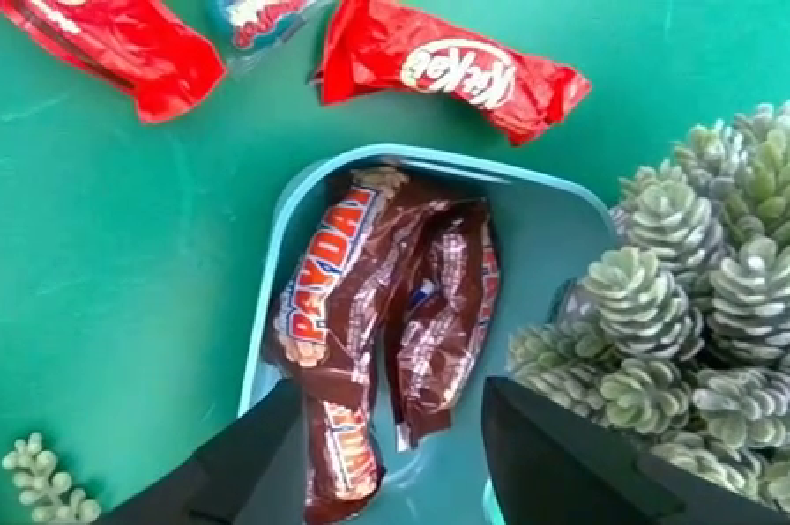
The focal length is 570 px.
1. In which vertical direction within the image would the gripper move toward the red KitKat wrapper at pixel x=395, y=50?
Up.
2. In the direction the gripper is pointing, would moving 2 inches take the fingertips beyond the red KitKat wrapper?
No.
